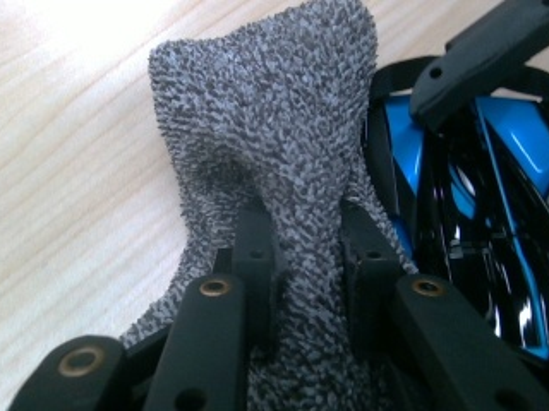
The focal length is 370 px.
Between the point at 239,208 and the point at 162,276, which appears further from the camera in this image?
the point at 162,276

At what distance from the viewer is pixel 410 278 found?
0.070 metres

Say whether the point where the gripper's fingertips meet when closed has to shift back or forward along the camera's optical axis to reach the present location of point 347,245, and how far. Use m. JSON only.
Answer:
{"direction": "back", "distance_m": 0.038}

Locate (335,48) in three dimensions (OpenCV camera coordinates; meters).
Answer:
(0.014, -0.036, 0.086)

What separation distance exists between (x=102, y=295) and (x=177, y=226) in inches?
1.26

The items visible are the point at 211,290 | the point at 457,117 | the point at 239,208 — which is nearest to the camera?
the point at 211,290

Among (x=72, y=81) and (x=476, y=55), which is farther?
(x=72, y=81)

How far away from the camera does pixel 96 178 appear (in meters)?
0.130

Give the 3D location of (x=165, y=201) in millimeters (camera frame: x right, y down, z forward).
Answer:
(-38, -2, 129)

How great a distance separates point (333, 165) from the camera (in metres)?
0.083

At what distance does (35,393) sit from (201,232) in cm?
5.5

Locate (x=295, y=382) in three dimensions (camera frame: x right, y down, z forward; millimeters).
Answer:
(4, 35, 73)

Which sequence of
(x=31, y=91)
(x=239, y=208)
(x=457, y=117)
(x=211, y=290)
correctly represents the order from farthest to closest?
1. (x=31, y=91)
2. (x=457, y=117)
3. (x=239, y=208)
4. (x=211, y=290)

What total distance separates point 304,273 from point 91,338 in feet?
0.131

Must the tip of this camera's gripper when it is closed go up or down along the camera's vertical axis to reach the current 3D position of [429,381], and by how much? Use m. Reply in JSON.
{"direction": "down", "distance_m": 0.017}

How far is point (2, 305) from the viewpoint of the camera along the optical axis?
11.3 cm

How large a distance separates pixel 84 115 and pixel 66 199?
0.034 meters

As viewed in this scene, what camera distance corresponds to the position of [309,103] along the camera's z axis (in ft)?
0.268

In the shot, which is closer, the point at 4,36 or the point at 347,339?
the point at 347,339

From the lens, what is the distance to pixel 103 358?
5.5cm

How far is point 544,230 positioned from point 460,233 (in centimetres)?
2.5

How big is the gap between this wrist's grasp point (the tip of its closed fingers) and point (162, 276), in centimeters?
4.6

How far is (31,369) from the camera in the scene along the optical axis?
107 millimetres

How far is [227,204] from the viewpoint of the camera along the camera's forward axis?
0.095 metres

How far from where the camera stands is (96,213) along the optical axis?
12.6 centimetres

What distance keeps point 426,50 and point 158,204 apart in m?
0.131

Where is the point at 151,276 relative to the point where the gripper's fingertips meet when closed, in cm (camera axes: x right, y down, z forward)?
(-4.6, 1.6, 0.6)
